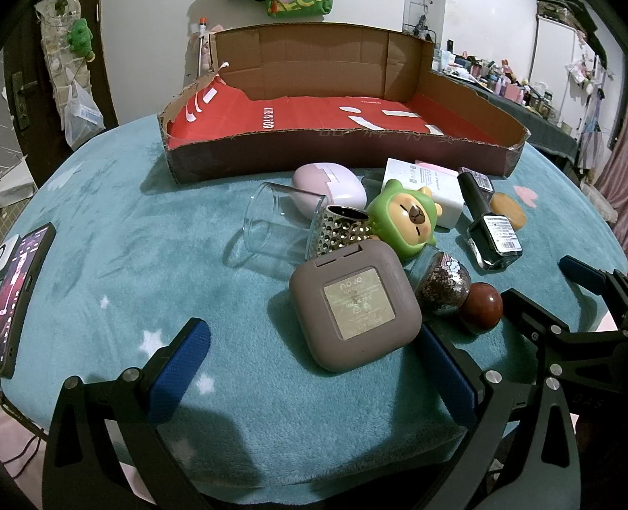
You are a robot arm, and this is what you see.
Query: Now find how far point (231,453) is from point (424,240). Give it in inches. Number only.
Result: 5.3
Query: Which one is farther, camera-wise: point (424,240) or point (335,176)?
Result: point (335,176)
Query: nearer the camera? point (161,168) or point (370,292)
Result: point (370,292)
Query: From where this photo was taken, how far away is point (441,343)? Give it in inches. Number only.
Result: 3.3
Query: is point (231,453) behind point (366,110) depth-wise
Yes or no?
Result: no
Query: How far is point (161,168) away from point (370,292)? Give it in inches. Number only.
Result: 9.3
